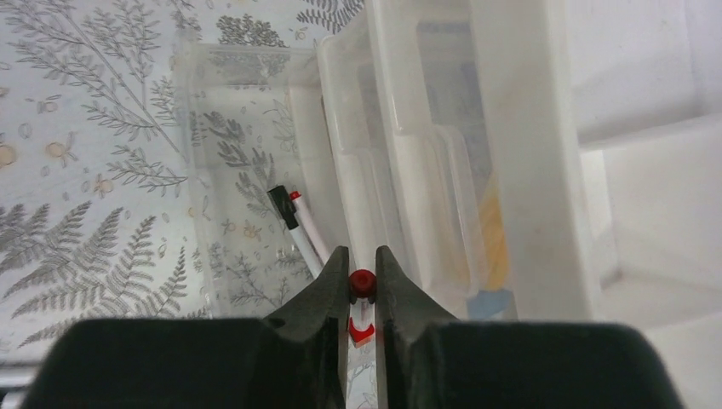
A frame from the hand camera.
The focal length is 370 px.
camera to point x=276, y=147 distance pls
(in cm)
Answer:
About 29.4 centimeters
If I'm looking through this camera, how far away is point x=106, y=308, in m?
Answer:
About 0.238 meters
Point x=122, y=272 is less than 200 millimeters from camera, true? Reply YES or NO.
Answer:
NO
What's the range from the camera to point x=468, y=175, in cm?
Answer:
About 17.6 centimeters
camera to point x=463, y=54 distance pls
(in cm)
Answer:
About 16.4 centimeters
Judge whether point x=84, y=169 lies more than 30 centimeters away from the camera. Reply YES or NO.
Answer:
NO
